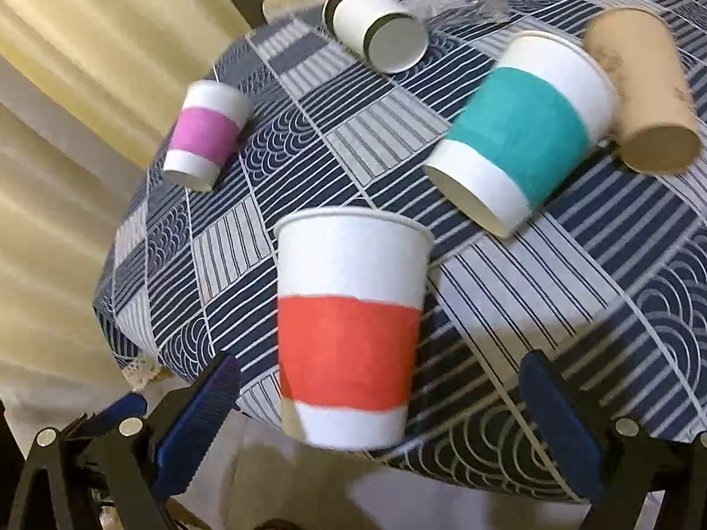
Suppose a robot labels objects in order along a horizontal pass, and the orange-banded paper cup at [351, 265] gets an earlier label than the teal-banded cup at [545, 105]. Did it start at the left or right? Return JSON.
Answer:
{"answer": "left"}
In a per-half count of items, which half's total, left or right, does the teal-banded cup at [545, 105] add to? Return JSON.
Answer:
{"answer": "right"}
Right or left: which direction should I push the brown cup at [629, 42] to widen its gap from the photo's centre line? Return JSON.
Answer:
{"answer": "right"}
